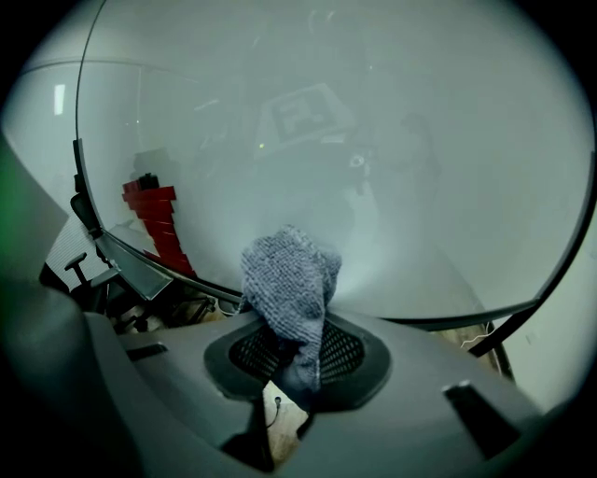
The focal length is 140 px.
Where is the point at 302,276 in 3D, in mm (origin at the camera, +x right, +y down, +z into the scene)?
(2, 24, 85)

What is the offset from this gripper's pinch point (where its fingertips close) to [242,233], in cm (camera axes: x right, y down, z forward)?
(-4.8, -5.7, 2.6)

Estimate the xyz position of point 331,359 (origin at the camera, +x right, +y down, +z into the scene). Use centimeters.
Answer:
(2.2, 8.1, 7.5)

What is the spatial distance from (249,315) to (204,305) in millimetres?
897

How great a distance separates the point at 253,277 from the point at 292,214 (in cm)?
5.8

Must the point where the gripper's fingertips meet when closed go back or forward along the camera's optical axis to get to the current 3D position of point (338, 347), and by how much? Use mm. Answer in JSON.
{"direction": "back", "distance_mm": 36}

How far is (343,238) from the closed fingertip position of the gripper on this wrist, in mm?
68

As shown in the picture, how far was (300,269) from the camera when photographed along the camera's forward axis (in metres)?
0.09

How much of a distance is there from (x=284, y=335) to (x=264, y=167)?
0.392 feet

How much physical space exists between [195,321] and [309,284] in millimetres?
956

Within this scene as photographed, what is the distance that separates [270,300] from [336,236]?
6.9 centimetres

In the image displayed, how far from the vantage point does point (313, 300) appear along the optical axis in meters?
0.08

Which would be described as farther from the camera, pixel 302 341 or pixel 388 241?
pixel 388 241

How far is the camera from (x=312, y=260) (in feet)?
0.29

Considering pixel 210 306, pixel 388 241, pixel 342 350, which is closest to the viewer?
pixel 342 350

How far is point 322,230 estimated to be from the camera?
0.11 meters

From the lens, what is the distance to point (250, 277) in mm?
82

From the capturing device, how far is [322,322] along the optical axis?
0.08m

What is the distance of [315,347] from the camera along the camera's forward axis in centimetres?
7.6

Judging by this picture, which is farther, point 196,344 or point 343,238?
point 343,238

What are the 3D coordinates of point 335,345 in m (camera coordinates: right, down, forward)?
(0.022, 0.067, 0.073)

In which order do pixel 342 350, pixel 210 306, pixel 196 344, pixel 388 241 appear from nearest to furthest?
pixel 196 344
pixel 342 350
pixel 388 241
pixel 210 306

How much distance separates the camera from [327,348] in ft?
0.26

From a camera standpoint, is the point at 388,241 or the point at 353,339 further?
the point at 388,241

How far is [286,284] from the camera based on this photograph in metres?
0.08

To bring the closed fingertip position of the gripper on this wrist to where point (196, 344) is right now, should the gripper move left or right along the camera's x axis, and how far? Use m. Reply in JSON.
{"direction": "left", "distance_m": 0.039}
